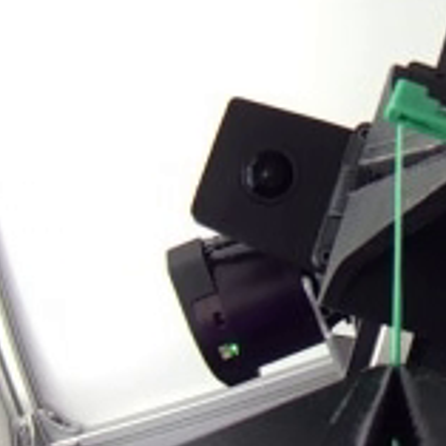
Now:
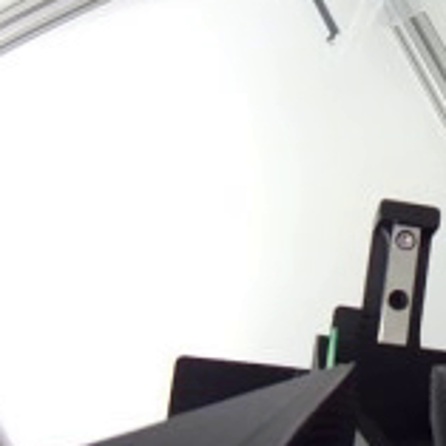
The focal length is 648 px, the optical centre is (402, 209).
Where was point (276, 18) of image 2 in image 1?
out of view
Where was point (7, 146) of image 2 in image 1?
out of view
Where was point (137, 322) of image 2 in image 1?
[167, 172]
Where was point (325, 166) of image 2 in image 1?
[382, 54]
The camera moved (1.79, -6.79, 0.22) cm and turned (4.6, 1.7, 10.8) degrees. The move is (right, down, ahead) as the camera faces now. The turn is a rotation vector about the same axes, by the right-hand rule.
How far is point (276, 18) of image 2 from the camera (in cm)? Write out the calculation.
In image 1: out of view, so can't triangulate
Estimated depth ≈ 83.6 cm
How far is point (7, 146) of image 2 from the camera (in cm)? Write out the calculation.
In image 1: out of view, so can't triangulate
Estimated depth ≈ 72.1 cm
